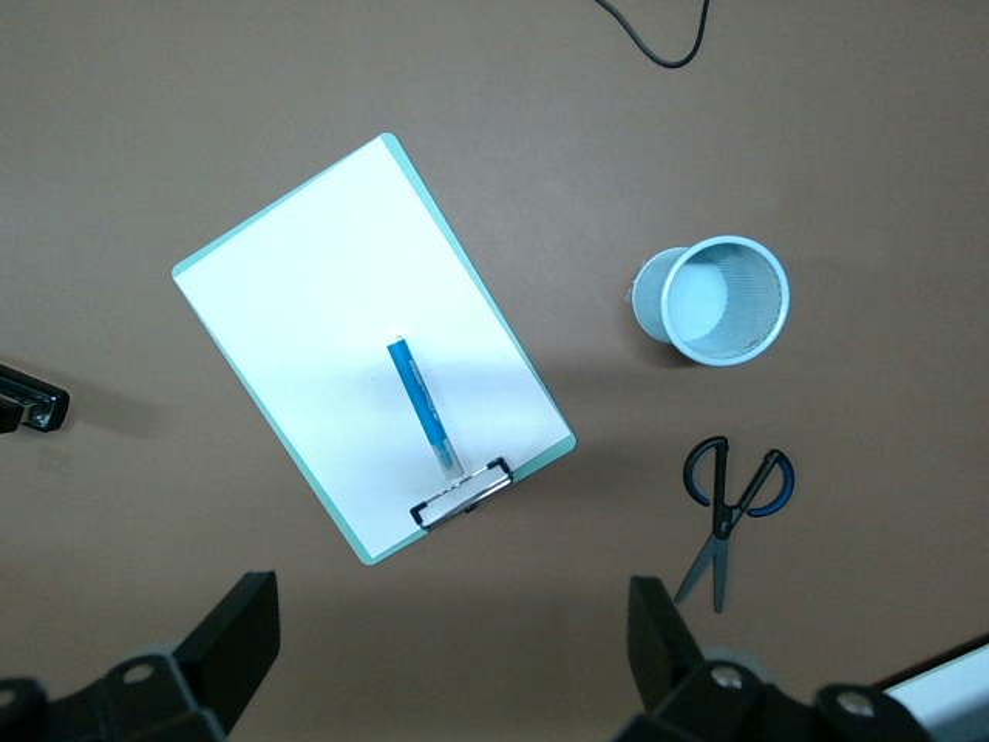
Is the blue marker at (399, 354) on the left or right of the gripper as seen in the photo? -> It's left for the blue marker.
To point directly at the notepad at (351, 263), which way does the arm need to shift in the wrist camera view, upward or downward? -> In the picture, up.
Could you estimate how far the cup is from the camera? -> Maybe 50.3 cm.
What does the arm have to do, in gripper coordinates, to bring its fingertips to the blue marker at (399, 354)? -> It's 6.8 cm to the left, 3.7 cm up and 34.1 cm forward.
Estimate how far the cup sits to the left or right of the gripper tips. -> About 19.5 cm to the right.
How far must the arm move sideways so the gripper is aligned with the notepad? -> Best guess: 10.9 cm to the left.
